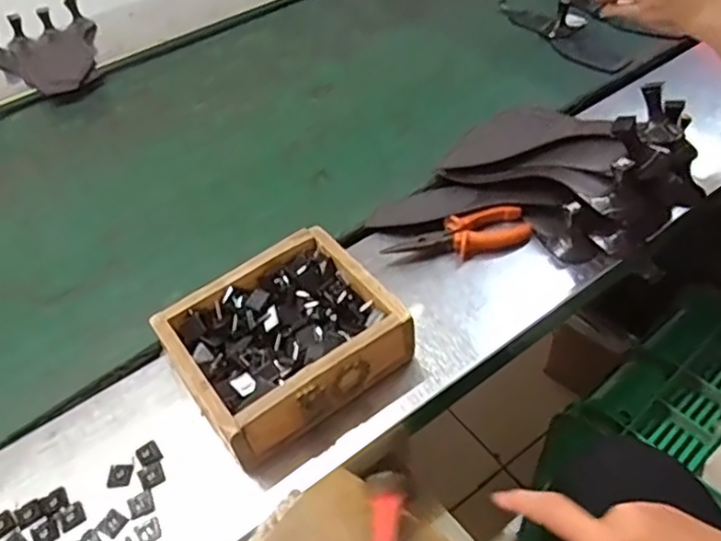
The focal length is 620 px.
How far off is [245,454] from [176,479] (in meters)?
0.074

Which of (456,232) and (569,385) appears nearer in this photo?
(456,232)

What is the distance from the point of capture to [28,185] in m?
0.843

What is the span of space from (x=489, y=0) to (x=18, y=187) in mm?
826

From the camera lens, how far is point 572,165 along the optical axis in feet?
2.063

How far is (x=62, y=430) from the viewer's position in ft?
1.810

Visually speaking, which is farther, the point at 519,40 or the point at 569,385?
the point at 569,385

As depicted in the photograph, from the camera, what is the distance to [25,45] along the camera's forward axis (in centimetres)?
106.4

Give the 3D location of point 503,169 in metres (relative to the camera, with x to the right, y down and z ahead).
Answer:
(0.161, -0.113, 0.696)

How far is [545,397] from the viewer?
1497 mm

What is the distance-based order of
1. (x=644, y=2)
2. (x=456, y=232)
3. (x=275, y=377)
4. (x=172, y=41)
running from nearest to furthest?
(x=275, y=377), (x=456, y=232), (x=644, y=2), (x=172, y=41)

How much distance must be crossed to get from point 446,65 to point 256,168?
35.2 cm

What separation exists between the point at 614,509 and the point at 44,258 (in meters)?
0.665

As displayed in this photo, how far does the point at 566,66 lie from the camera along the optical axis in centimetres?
94.6

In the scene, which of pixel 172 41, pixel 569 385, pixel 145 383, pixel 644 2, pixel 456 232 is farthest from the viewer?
pixel 569 385

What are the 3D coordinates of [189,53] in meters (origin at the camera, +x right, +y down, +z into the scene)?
(-0.298, -0.379, 1.080)

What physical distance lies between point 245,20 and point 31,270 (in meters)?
0.660

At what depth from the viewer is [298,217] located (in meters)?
0.750

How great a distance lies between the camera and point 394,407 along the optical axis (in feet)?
1.844

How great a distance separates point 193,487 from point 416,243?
0.316 m

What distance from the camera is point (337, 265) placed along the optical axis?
0.583m

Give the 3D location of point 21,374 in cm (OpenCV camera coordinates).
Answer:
(-34.7, 10.6, 63.2)

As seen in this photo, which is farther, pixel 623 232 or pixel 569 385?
pixel 569 385
